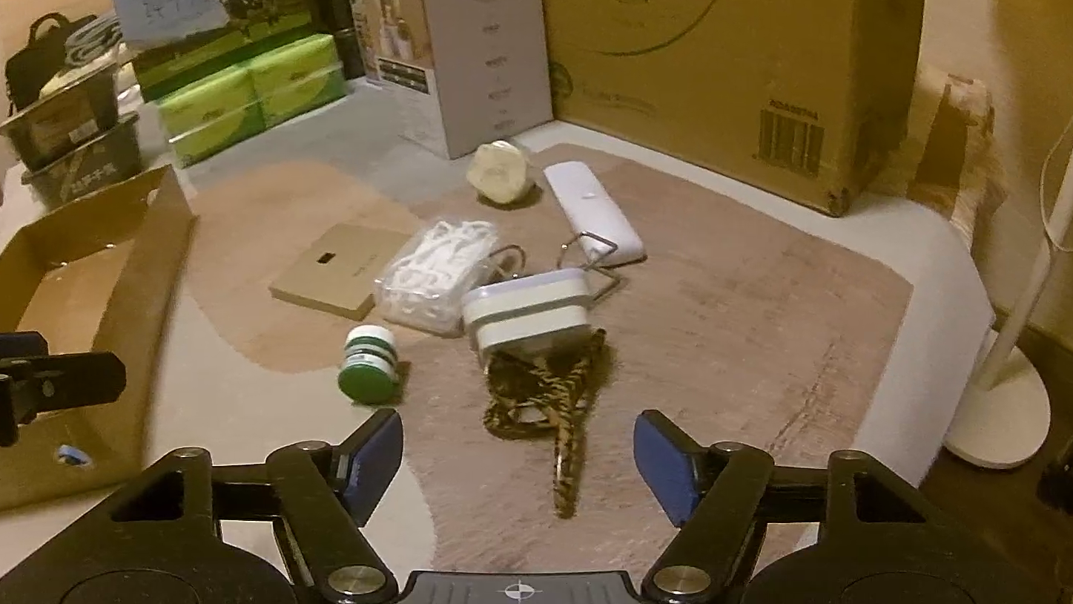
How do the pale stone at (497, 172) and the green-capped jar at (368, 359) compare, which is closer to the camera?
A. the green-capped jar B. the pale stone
A
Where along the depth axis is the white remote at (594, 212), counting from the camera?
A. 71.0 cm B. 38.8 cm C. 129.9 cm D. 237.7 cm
B
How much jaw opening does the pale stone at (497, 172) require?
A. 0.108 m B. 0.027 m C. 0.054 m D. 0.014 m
C
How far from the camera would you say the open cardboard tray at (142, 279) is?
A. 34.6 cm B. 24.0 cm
A
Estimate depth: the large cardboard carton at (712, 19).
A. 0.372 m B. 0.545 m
A
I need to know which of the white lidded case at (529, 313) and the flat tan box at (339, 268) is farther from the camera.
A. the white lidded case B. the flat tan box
B
